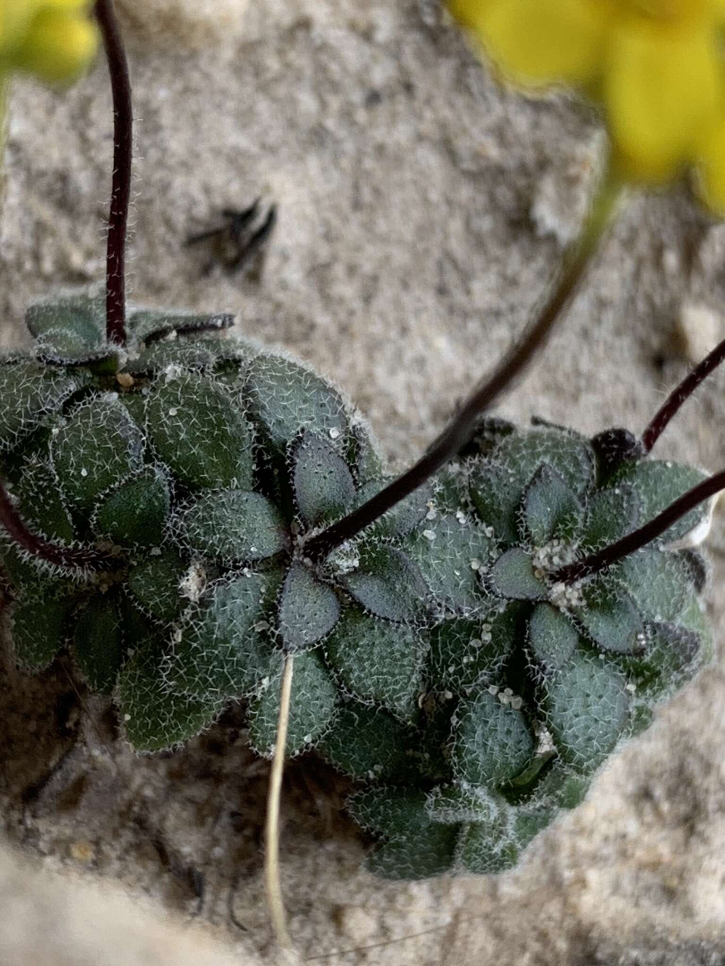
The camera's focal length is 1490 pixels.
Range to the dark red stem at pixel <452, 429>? 71 mm.
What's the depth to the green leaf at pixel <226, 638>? 91 mm.
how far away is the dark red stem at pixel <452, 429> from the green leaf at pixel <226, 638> 27 mm.
